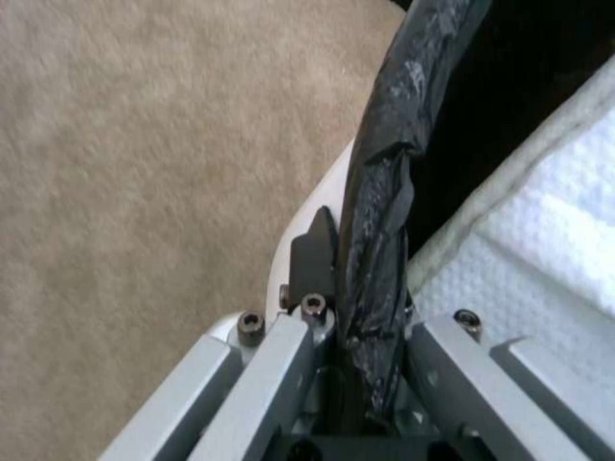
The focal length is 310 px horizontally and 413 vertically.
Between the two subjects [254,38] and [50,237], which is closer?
[50,237]

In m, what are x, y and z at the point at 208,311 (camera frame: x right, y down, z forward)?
(-0.122, 0.077, 0.387)

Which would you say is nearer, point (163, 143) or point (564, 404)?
point (564, 404)

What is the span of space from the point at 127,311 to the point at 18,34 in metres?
0.309

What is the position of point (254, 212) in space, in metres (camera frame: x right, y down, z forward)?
(-0.078, -0.018, 0.458)

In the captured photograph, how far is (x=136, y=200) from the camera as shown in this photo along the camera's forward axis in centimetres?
39.1

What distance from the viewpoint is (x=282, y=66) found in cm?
58.5

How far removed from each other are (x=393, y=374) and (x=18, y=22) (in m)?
0.559

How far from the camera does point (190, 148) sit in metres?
0.447

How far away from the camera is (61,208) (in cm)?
35.4

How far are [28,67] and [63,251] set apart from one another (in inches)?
7.62

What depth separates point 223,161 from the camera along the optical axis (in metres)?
0.464

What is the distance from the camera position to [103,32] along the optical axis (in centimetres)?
44.9

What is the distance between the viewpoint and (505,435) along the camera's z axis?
61 mm

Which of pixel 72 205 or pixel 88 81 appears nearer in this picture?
pixel 72 205

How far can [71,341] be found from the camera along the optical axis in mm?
321

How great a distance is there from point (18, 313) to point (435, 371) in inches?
15.64

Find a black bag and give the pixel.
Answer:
[378,212]
